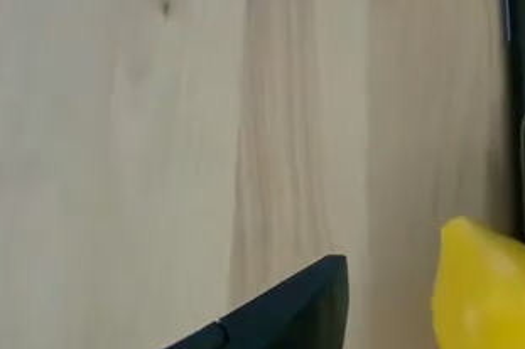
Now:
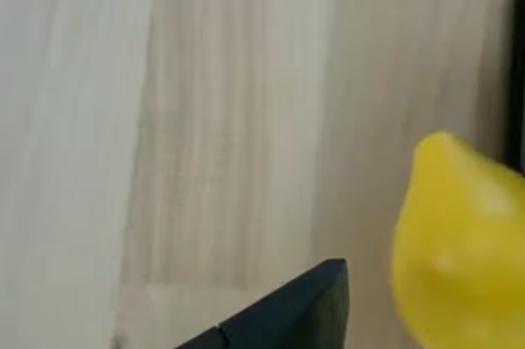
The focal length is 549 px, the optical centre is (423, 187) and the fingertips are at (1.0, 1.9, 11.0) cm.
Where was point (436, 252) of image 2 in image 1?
[464, 307]
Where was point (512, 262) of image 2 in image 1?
[521, 311]
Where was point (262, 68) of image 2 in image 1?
[319, 179]
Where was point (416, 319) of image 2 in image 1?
out of view
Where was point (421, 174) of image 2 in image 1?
[446, 249]
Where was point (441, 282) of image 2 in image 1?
[469, 329]
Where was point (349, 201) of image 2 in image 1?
[395, 272]
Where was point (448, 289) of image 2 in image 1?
[475, 334]
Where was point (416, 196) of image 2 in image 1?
[444, 266]
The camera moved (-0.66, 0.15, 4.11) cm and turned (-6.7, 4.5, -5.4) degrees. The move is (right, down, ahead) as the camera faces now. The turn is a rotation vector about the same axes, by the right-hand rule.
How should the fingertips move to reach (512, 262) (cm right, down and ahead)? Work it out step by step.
In image 1: (521, 311)
Lens distortion: small
Corrected for the turn = (521, 311) rotated by (6.7, -4.5, 5.4) degrees = (467, 250)
Shift in x = 467 - 512 = -45 px
Pixels from centre = 467 - 423 = 44 px
Depth = (focal length * move right - pixels from centre * move ahead) / shift = (549 * (-0.66) - 44 * 4.11) / (-45) = (-362.34 - 180.84) / (-45) = -543.18 / (-45) = 12.1 cm
Right of the camera = (x - centre x) * depth / focal length = (512 - 423) * 12.1 / 549 = 2.0 cm
Down from the camera = (y - centre y) * depth / focal length = (262 - 187) * 12.1 / 549 = 1.7 cm
From the fingertips = (right, down, depth) - fingertips = (2.0, 1.7, 12.1) - (1.0, 1.9, 11.0) = (1.0, -0.2, 1.1) cm
Between the fingers? maybe
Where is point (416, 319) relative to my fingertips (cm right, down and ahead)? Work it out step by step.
In image 1: out of view, so can't triangulate
Depth ≈ 12.4 cm
Right of the camera = (x - centre x) * depth / focal length = (416 - 423) * 12.4 / 549 = -0.2 cm
Down from the camera = (y - centre y) * depth / focal length = (319 - 187) * 12.4 / 549 = 3.0 cm
From the fingertips = (right, down, depth) - fingertips = (-0.2, 3.0, 12.4) - (1.0, 1.9, 11.0) = (-1.2, 1.1, 1.4) cm
Between the fingers? maybe
